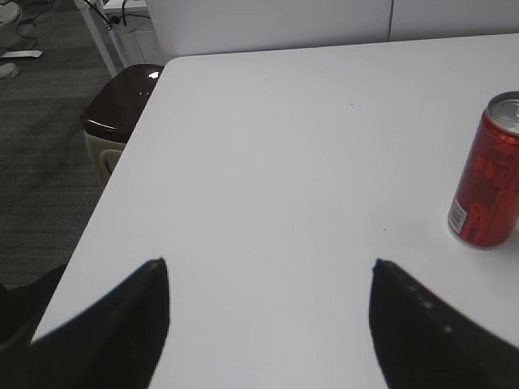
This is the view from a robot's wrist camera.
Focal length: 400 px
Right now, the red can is 0.273 m from the gripper tips.
